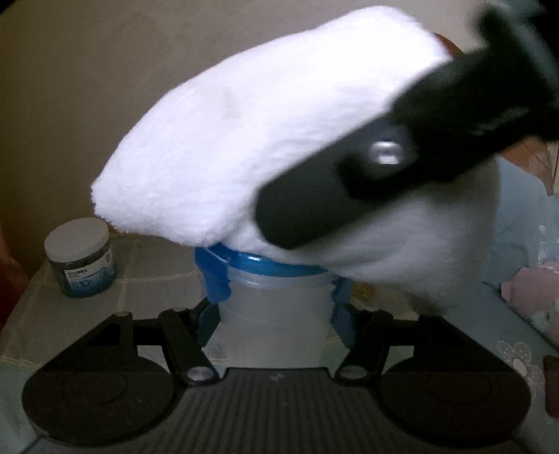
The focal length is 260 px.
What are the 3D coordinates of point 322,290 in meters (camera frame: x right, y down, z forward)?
(0.019, 0.022, 0.100)

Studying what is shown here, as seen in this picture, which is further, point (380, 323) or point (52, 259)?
point (52, 259)

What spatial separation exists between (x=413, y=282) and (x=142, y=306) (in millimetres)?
313

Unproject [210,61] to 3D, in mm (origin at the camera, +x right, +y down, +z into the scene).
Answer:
(-118, -314, 389)

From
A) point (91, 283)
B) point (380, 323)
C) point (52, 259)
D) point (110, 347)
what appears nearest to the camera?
point (110, 347)

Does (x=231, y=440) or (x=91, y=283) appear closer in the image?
(x=231, y=440)

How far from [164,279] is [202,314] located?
27.1cm

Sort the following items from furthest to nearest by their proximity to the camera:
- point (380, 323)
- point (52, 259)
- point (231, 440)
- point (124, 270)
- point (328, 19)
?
point (328, 19), point (124, 270), point (52, 259), point (380, 323), point (231, 440)

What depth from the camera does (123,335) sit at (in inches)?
2.91

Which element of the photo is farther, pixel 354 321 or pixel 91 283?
pixel 91 283

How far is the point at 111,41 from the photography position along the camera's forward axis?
295 millimetres

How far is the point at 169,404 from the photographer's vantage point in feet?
0.153

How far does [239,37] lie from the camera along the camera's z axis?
38.4 centimetres

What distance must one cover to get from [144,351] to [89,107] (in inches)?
16.54

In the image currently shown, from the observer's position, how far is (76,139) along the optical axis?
35.7cm

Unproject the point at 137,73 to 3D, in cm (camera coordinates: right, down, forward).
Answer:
(-24.4, -28.5, 35.0)

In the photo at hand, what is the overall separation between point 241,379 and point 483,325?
0.507 meters

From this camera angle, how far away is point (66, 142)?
1.148 ft

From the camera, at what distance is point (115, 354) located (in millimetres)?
62

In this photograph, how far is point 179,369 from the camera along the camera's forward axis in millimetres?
63

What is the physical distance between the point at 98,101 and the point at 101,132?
2.36 inches

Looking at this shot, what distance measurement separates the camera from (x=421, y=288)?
0.076m

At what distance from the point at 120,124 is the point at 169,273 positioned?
0.286 meters
